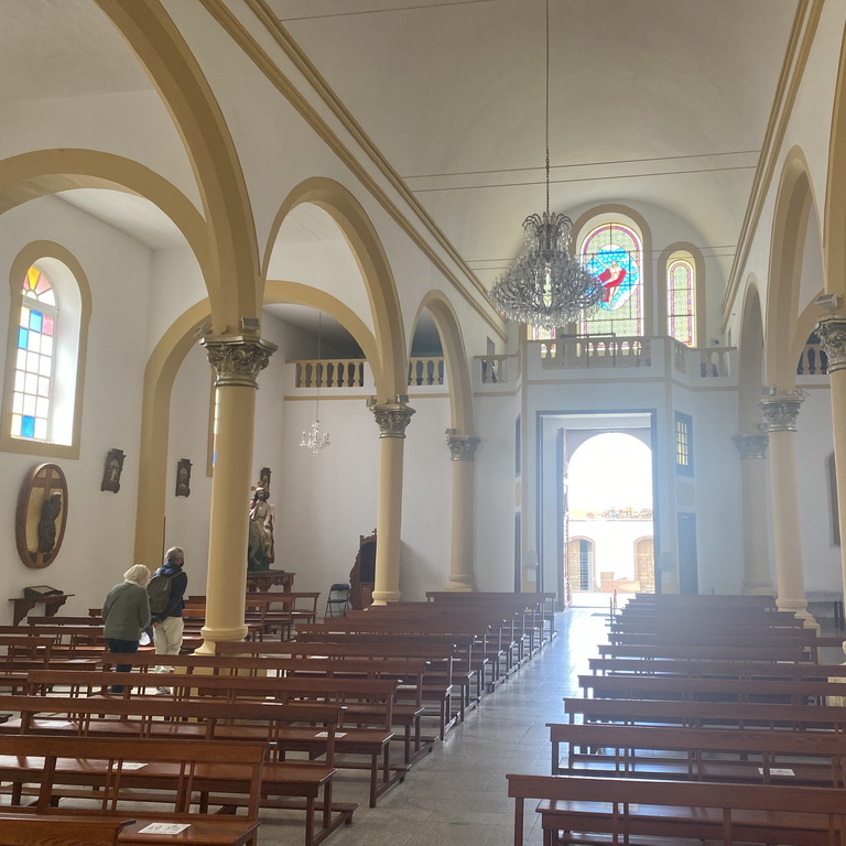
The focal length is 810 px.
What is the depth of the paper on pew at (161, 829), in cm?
353.9
